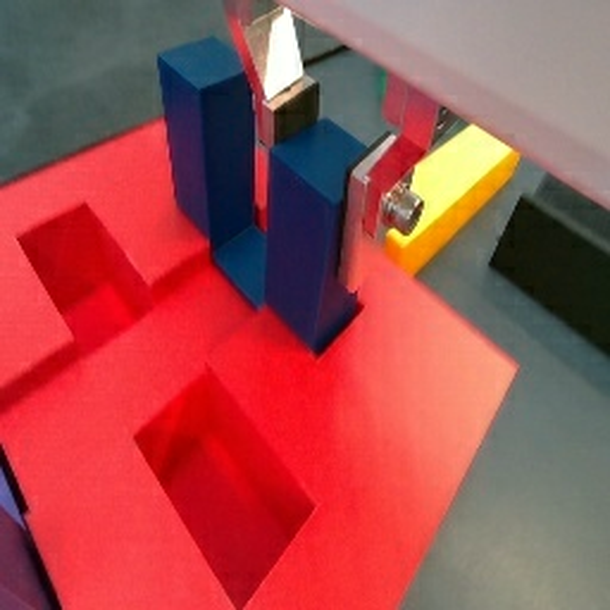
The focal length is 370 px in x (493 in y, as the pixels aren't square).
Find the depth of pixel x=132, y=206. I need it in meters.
Roughly 0.196 m.
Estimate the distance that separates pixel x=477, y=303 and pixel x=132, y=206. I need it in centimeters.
~22.7 cm
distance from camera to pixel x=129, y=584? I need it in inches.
Its depth is about 4.2 in.
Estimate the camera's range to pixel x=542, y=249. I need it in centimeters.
I'd estimate 25.1 cm.
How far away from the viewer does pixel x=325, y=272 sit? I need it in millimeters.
The camera is 133 mm from pixel x=325, y=272.
